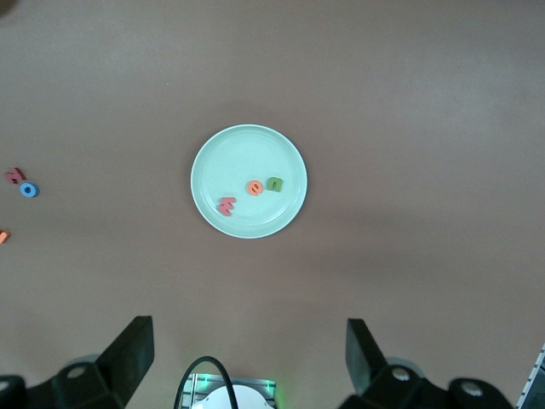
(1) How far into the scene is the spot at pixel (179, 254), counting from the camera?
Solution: About 61.9cm.
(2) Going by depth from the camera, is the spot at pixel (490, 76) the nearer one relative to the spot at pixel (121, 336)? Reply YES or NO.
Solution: NO.
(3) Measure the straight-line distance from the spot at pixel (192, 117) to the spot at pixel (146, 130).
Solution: About 8.0cm.
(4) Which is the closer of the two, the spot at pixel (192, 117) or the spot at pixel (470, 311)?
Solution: The spot at pixel (192, 117).
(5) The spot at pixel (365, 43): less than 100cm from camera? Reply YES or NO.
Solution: YES.
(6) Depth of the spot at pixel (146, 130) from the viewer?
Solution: About 55.6cm.
